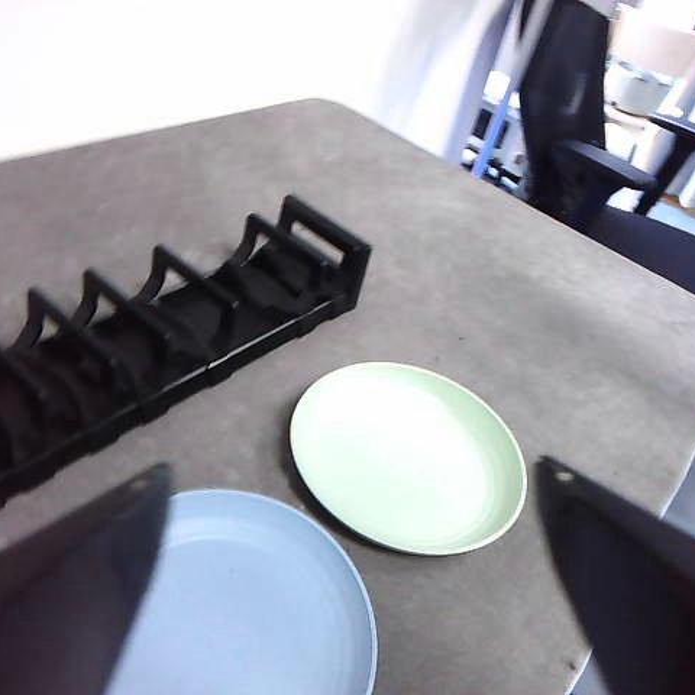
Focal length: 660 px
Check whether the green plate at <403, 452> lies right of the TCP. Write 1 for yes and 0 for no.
1
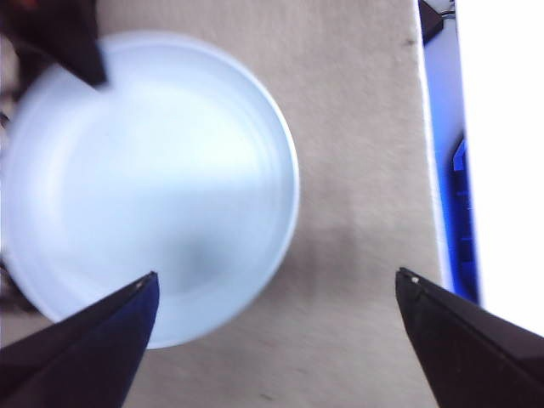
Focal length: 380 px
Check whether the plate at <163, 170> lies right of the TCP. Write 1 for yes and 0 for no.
0
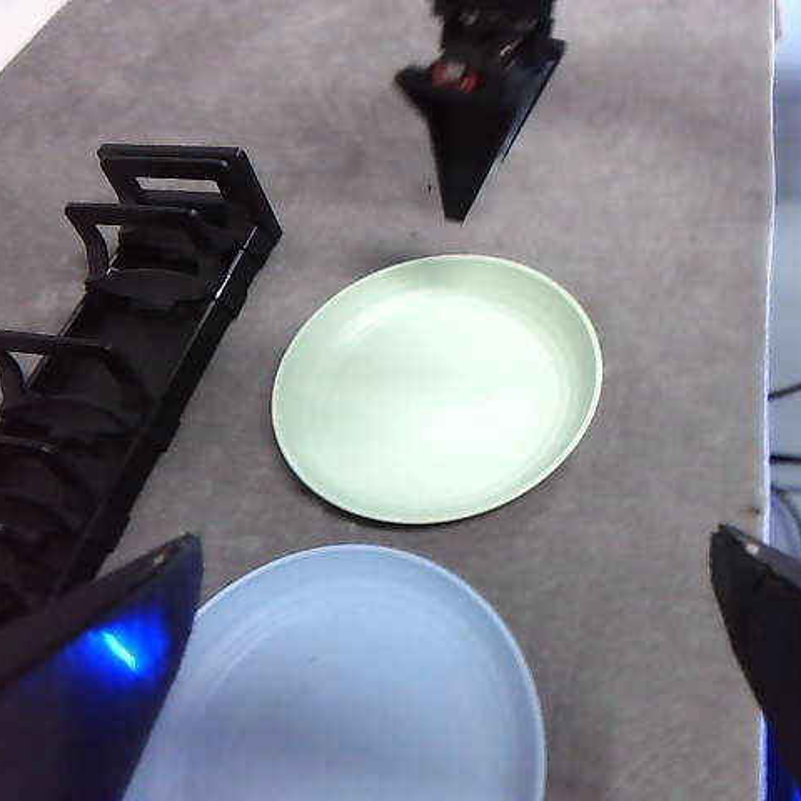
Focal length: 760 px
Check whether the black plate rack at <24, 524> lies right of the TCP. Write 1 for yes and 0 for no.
0
